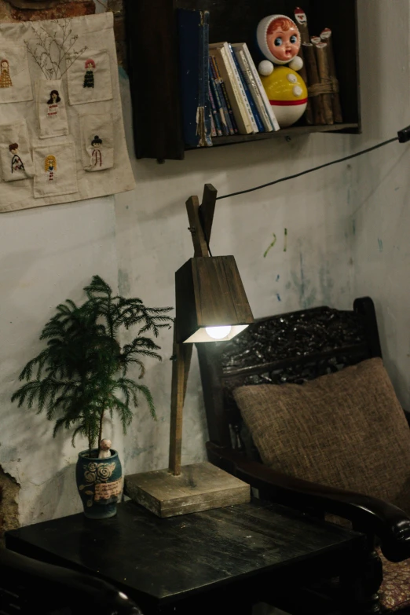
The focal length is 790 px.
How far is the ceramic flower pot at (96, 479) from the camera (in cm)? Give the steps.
Endpoints: (96, 449), (96, 519)
True size ≈ 20.6 cm
Size in pixels = 519 - 449 = 70 px
Distance from the camera = focal length × true size / size in pixels = 790 × 20.6 / 70 = 232.5 cm
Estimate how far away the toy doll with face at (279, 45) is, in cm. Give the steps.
Endpoints: (269, 16), (269, 75)
True size ≈ 20.3 cm
Size in pixels = 75 - 16 = 59 px
Distance from the camera = focal length × true size / size in pixels = 790 × 20.3 / 59 = 271.8 cm
